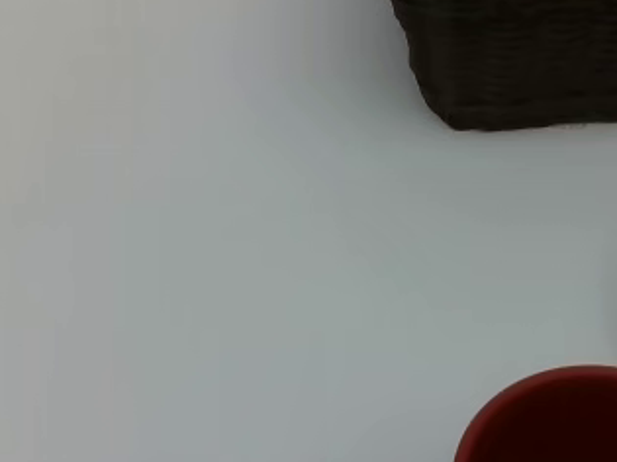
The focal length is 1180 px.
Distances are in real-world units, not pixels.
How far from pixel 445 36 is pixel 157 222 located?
0.487 ft

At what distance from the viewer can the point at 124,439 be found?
449 mm

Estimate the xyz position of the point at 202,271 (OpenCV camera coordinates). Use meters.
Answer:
(-0.045, 0.017, 0.507)

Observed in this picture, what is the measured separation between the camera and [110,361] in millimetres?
476

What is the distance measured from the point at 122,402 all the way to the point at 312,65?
215 millimetres

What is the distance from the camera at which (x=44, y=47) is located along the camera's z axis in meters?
0.617

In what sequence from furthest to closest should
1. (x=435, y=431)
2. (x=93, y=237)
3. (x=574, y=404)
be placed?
(x=93, y=237), (x=435, y=431), (x=574, y=404)

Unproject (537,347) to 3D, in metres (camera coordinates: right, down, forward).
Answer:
(0.091, 0.046, 0.468)

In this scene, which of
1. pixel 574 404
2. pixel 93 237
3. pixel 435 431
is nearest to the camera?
pixel 574 404

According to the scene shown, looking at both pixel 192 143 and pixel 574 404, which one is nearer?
pixel 574 404

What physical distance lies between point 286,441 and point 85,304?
0.111 metres

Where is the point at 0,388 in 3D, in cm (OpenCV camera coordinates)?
(-12.0, 6.2, 46.9)

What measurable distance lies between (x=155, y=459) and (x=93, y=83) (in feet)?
0.740

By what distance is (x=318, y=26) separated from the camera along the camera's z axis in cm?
61.8

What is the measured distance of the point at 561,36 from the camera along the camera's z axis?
0.495 metres

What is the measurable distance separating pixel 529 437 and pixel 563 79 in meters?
0.211

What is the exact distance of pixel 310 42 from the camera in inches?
24.02

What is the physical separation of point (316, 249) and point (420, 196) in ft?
0.182

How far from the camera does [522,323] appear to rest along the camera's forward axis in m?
0.476

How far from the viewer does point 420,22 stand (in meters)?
0.495

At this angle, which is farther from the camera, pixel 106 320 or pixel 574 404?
pixel 106 320

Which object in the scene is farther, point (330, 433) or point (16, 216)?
point (16, 216)

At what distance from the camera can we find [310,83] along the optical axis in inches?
23.15
